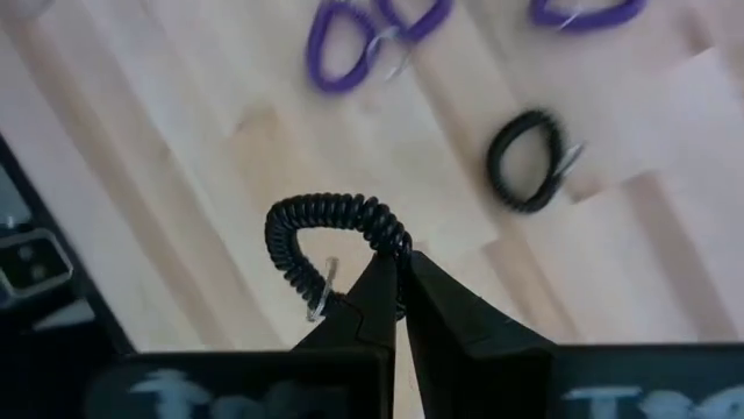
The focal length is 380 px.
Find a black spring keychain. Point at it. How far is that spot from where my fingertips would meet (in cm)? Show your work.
Where the fingertips would meet: at (406, 272), depth ≈ 10.9 cm
Black spring keychain: at (536, 118), depth ≈ 20.6 cm
Forward = object depth − fingertip depth = 20.6 − 10.9 = 9.7 cm
Right of the fingertips ≈ 8.1 cm
Down from the fingertips ≈ -6.7 cm
Total distance = √(forward² + right² + down²) = √(9.7² + 8.1² + (-6.7)²) = 14.3 cm
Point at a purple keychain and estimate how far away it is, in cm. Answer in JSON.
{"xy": [579, 22], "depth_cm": 19.1}
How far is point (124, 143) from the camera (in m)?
0.29
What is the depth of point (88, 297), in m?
0.33
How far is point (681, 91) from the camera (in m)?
0.19
